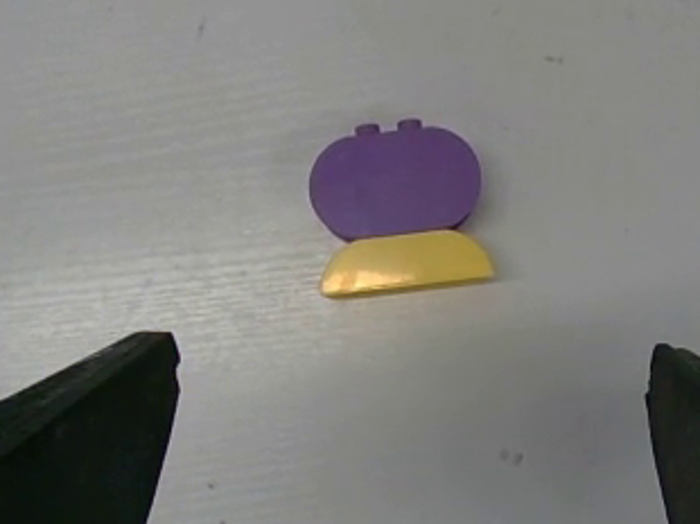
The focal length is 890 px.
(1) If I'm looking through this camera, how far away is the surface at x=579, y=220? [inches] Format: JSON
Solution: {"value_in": 13.8}
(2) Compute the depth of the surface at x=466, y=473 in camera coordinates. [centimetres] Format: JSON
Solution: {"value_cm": 34.6}
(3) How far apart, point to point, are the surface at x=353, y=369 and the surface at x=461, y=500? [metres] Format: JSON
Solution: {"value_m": 0.067}
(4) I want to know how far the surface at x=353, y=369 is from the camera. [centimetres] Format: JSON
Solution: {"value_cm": 35.2}
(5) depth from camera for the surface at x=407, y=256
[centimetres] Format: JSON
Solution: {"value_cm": 32.4}
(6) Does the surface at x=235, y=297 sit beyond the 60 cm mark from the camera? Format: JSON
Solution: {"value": false}
